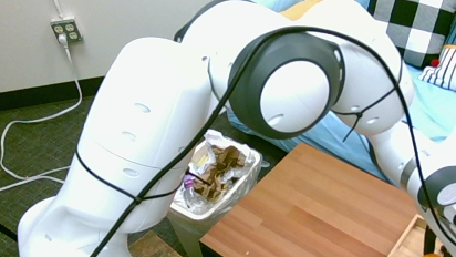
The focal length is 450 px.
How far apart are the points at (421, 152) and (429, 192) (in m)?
0.07
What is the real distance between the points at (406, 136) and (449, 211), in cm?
16.1
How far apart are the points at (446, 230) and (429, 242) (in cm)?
8.7
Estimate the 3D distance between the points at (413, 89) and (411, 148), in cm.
21.3
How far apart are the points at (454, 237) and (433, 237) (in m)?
0.09
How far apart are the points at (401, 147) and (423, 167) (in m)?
0.06
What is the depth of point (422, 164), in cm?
72.7
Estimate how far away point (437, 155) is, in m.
0.73
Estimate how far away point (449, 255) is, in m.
0.88
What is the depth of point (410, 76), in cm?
55.1
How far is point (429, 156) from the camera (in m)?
0.73
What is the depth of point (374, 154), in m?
0.80
